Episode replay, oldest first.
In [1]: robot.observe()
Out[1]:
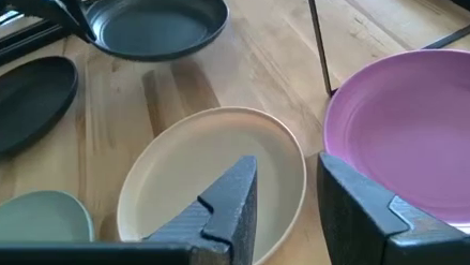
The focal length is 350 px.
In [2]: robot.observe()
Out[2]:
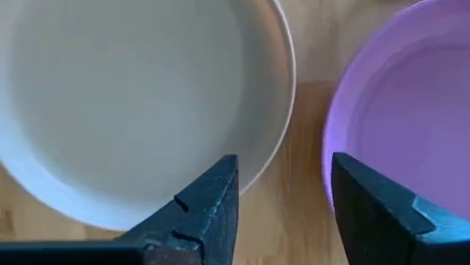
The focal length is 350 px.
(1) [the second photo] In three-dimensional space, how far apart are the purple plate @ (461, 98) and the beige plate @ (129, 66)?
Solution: Around 22.4 centimetres
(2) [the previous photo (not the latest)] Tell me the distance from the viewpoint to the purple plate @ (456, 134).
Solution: Around 30.2 centimetres
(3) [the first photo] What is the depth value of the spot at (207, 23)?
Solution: Around 47.4 centimetres
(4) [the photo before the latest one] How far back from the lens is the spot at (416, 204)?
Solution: Around 27.7 centimetres
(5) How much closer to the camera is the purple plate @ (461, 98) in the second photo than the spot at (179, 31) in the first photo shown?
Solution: 24.9 centimetres
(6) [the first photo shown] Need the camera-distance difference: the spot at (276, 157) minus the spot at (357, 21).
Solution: Around -9.1 centimetres
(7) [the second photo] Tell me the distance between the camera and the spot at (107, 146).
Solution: Around 22.9 centimetres
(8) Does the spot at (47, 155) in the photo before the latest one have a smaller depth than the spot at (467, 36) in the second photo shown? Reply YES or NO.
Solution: NO
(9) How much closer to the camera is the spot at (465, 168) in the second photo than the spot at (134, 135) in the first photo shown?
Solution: 19.9 centimetres
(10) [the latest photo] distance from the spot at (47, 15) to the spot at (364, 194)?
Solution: Around 21.5 centimetres
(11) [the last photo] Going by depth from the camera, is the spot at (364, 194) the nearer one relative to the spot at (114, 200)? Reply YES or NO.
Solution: YES
